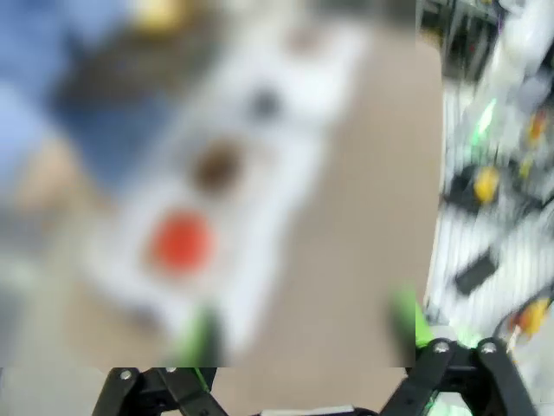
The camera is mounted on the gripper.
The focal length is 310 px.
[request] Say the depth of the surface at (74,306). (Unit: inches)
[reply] 19.1 inches
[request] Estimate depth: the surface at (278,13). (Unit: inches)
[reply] 32.7 inches
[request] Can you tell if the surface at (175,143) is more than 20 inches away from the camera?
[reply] yep
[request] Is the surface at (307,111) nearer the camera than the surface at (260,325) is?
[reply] nope
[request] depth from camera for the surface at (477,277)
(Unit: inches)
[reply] 23.1 inches
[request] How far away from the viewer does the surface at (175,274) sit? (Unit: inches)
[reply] 19.7 inches
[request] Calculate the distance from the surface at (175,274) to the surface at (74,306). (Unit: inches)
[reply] 8.8 inches
